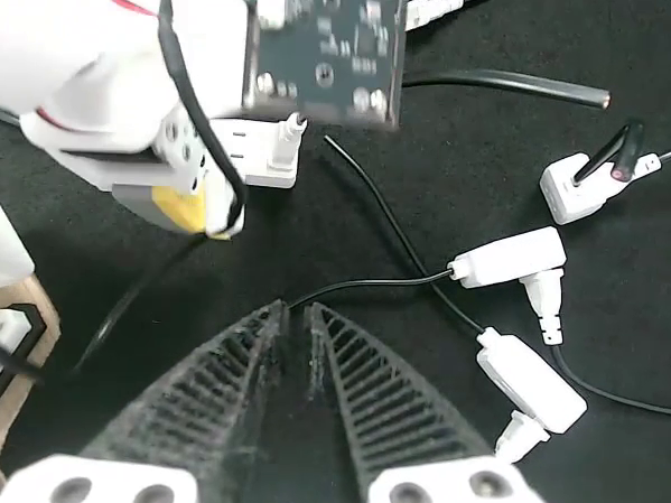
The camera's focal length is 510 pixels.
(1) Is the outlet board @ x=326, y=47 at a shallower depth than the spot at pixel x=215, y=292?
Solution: Yes
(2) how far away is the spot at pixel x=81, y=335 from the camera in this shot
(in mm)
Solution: 251 millimeters
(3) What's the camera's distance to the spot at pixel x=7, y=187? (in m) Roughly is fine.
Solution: 0.26 meters
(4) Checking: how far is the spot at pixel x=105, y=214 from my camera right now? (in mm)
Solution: 263 millimeters
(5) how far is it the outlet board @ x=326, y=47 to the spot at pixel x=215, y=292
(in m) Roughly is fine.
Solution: 0.16 meters
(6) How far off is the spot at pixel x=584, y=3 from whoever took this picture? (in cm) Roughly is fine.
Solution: 33 centimeters
